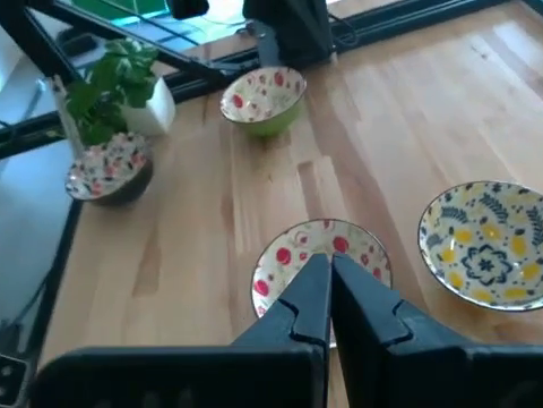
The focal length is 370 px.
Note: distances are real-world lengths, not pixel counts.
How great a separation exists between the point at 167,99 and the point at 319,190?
1.007 ft

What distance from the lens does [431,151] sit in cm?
42.3

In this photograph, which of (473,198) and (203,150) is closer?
(473,198)

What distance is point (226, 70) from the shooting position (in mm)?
612

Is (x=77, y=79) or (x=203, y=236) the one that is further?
(x=77, y=79)

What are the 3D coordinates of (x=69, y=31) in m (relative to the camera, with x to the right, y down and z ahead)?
(-0.305, -0.261, 0.572)

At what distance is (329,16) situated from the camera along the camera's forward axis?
0.617m

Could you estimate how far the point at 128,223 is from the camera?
0.497 metres

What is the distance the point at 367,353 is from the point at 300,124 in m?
0.475

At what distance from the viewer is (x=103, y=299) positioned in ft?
1.419

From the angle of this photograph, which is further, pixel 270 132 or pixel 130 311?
pixel 270 132

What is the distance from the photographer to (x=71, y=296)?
45.0 cm

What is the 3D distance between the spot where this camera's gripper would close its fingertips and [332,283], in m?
0.023

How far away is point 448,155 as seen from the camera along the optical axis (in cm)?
41.1

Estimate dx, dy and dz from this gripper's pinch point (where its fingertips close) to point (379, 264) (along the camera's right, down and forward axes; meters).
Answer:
(0.078, 0.035, 0.210)

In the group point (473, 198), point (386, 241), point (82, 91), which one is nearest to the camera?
point (473, 198)

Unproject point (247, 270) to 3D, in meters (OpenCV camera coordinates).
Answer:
(-0.025, 0.072, 0.399)

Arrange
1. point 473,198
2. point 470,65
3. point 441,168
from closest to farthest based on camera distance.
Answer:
point 473,198 → point 441,168 → point 470,65

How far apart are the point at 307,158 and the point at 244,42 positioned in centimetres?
35.2

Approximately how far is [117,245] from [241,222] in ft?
0.549

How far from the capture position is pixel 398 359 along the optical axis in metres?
0.053

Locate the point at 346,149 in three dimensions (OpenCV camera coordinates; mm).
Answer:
(98, -70, 464)

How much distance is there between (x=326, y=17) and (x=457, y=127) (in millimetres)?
278

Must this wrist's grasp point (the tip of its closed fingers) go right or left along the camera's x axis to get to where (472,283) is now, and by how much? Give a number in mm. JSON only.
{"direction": "right", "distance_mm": 158}

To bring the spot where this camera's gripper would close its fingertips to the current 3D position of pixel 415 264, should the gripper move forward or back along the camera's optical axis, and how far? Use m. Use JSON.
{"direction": "forward", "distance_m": 0.238}

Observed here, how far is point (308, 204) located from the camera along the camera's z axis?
1.409 ft

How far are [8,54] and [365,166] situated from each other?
12.451 ft
